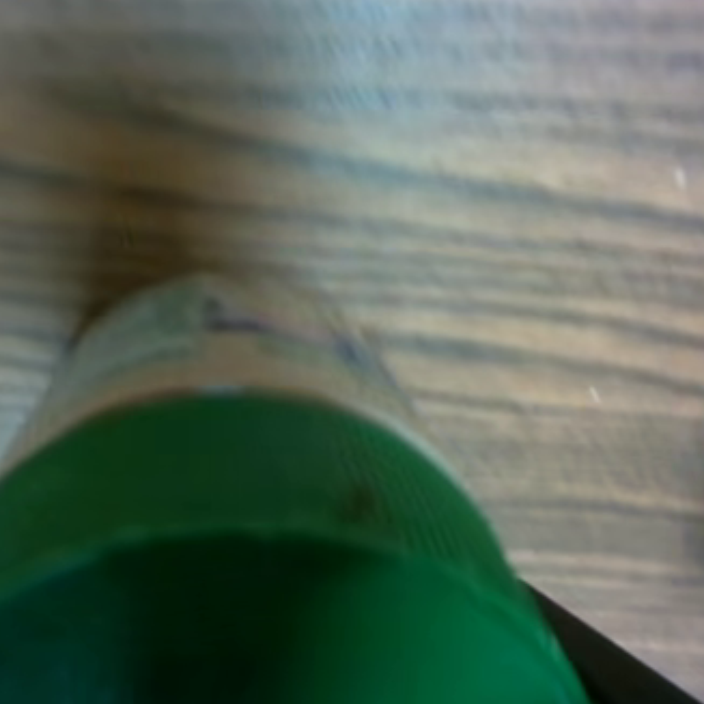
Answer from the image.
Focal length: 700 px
Side offset from my fingertips to the green lid?
Best guess: 0.2 cm left.
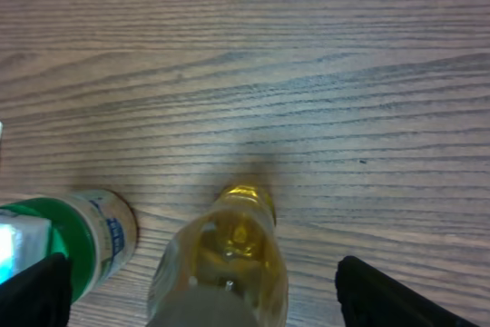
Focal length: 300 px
Side offset from my fingertips to the small green-lidded jar near <93, 231>?
Best guess: 6.9 cm left.
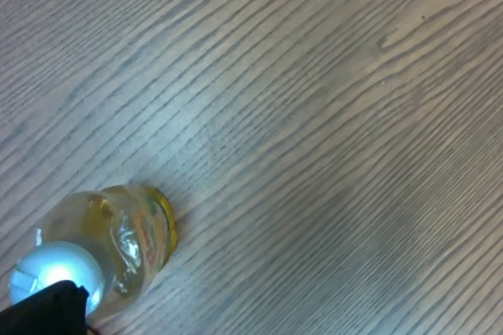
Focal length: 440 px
Side offset from my fingertips to the bottle near <106, 233>?
Best guess: 9.1 cm left.
